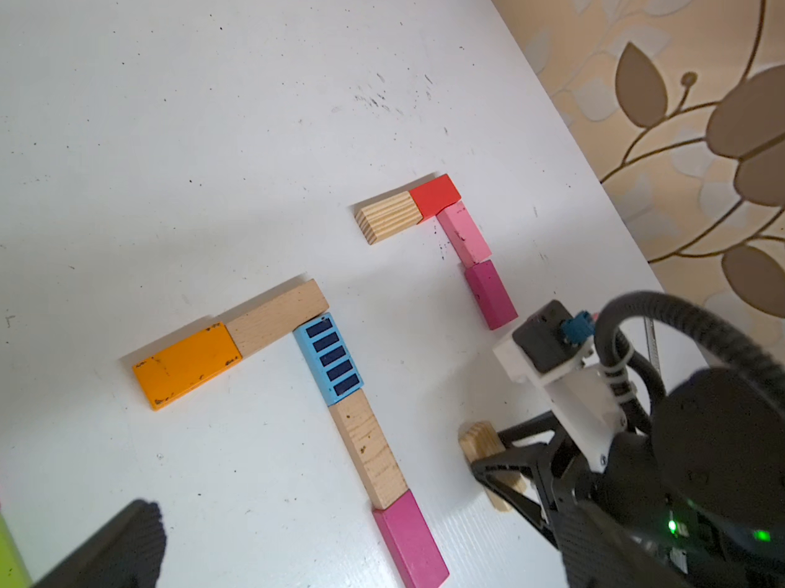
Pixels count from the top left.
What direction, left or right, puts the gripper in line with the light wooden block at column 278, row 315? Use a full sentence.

Measured against the claw, the light wooden block at column 278, row 315 lies left.

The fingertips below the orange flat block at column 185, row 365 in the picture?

Yes.

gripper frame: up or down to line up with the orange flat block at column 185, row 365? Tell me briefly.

Move the gripper down.

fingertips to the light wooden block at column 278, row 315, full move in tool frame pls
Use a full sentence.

The gripper should go 62mm to the left, 62mm down and 192mm forward.

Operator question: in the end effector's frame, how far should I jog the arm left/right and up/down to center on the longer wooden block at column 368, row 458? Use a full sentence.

It's 2mm to the right and 141mm down in the gripper's frame.

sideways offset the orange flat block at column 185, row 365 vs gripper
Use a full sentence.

Compared with the fingertips, the orange flat block at column 185, row 365 sits off to the side by 111mm to the left.

